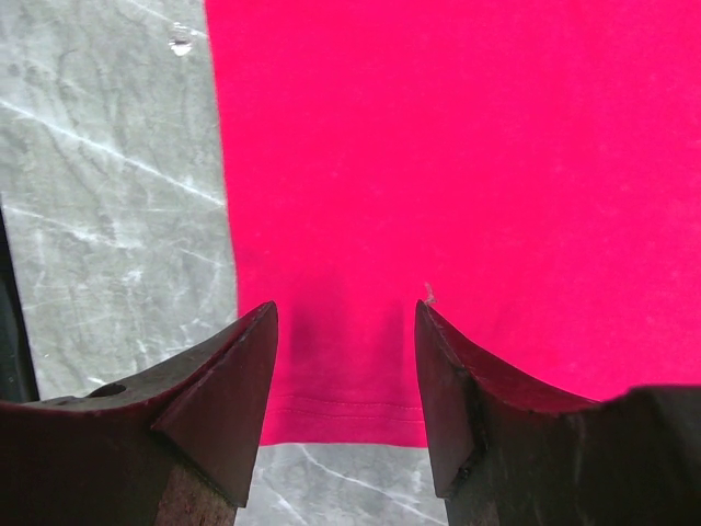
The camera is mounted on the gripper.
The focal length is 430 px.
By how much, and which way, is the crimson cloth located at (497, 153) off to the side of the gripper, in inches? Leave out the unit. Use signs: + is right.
2.2
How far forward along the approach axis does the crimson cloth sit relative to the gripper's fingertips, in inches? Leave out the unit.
2.1
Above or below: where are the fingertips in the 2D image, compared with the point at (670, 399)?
above
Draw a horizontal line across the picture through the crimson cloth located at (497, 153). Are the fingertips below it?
yes
